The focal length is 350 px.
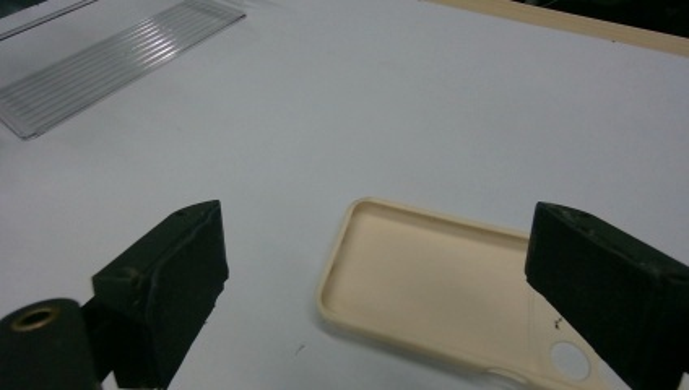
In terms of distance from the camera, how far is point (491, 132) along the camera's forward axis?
26.6cm

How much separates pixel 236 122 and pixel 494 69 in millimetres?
230

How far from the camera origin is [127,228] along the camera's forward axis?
228 millimetres

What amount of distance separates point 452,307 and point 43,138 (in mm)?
336

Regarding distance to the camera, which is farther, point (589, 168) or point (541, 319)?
point (589, 168)

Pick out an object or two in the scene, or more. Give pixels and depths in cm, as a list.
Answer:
- beige phone case [431,283]: 19.4 cm

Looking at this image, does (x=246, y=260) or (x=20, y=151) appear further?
(x=20, y=151)

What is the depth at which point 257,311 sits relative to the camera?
0.626 feet

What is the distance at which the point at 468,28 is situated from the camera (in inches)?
14.18

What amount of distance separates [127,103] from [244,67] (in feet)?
0.35

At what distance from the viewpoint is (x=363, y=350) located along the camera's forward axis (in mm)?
176

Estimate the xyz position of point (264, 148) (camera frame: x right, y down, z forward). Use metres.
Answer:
(-0.060, -0.034, 0.267)

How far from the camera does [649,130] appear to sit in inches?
10.16

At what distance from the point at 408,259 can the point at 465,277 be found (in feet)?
0.11

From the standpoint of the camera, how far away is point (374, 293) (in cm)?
19.2

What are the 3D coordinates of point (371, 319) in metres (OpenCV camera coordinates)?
(0.014, 0.065, 0.184)

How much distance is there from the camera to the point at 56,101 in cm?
31.4

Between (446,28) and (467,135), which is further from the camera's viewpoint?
(446,28)
